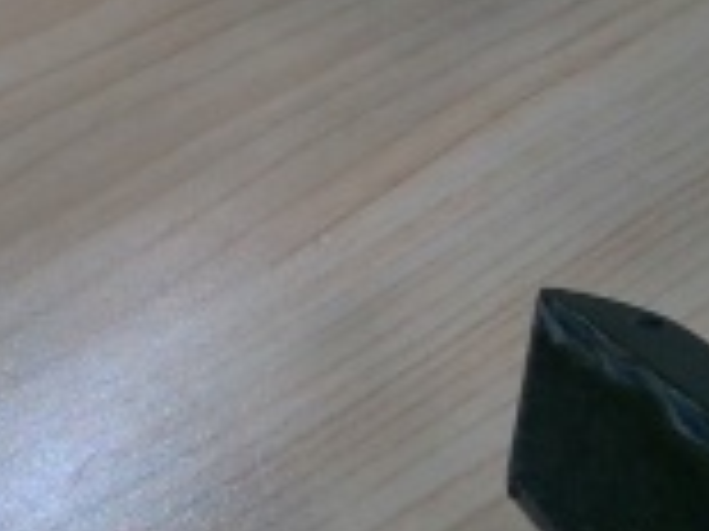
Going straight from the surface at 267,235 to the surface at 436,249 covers 2.6 centimetres.
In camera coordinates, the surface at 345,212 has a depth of 15.4 centimetres.
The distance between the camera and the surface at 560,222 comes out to 16.5 centimetres.
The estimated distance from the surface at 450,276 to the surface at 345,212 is 1.8 centimetres.
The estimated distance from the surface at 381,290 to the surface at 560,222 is 3.4 centimetres.
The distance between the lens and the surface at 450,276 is 15.3 centimetres.
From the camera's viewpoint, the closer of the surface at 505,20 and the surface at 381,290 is the surface at 381,290.
